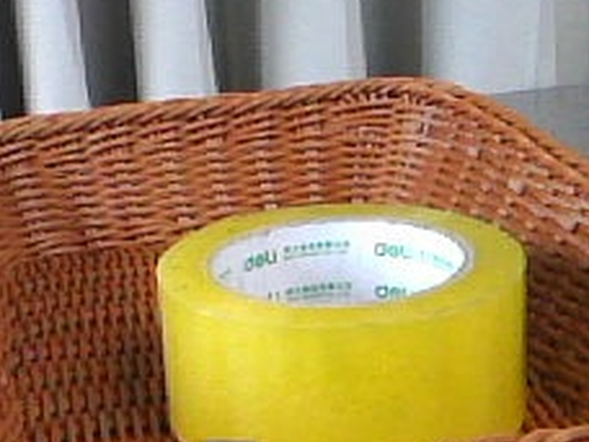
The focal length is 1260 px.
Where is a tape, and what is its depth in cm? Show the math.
Position in the image: (342, 329)
Opposite edges: (163, 349), (523, 316)
Size in the image = √((523 - 163)² + (349 - 316)²) = 362 px
True size ≈ 10.3 cm
Distance from the camera = focal length · true size / size in the image = 1260 · 10.3 / 362 = 35.9 cm
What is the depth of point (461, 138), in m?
0.518
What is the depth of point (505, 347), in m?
0.351
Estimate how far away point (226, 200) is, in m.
0.552
